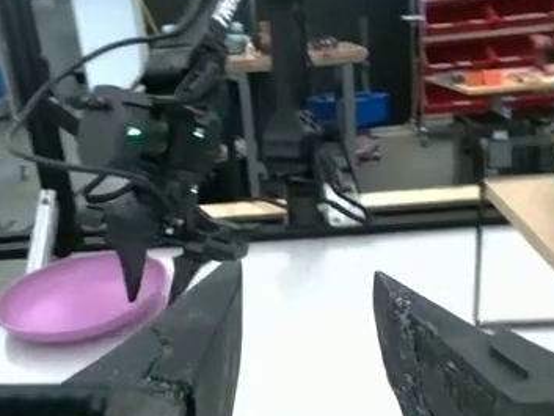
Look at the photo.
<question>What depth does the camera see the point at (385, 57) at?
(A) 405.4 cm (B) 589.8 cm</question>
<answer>(A) 405.4 cm</answer>
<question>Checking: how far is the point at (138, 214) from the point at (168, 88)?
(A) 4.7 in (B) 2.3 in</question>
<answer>(A) 4.7 in</answer>
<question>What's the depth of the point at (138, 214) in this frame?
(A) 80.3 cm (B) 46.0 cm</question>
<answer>(B) 46.0 cm</answer>
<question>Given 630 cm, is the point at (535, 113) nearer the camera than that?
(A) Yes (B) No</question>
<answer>(A) Yes</answer>
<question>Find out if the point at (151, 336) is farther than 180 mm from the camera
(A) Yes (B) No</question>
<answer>(B) No</answer>
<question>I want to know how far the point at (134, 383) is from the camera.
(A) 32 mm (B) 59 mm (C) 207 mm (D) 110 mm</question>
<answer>(B) 59 mm</answer>
